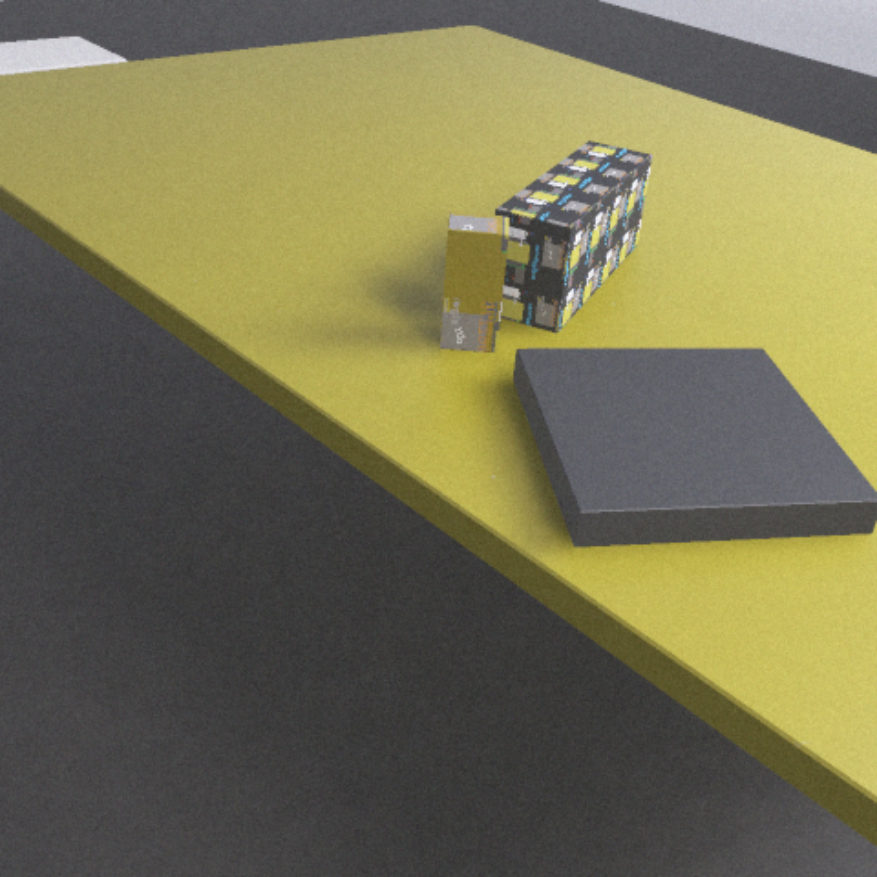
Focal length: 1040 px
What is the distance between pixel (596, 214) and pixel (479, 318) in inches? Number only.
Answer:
6.1
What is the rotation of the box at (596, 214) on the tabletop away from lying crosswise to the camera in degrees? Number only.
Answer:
64
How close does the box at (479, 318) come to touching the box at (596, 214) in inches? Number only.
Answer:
1.0
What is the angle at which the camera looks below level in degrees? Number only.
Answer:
33
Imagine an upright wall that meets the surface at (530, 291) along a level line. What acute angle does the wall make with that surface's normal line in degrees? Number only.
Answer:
90
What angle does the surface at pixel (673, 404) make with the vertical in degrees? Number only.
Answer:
90
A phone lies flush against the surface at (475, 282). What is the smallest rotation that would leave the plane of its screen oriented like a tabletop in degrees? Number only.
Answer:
90
